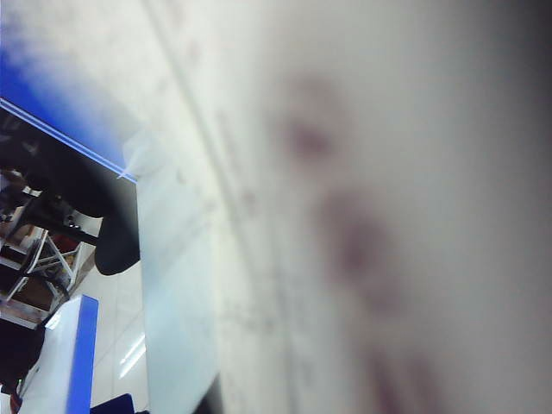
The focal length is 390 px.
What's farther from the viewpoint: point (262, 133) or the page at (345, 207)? point (262, 133)
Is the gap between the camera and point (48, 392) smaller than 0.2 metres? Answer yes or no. no
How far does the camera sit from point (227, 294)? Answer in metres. approx. 0.223 metres
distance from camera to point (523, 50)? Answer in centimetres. approx. 15.6 centimetres
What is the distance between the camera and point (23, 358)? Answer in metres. approx. 0.428 metres
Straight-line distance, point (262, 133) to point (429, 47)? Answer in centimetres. approx. 12.6 centimetres
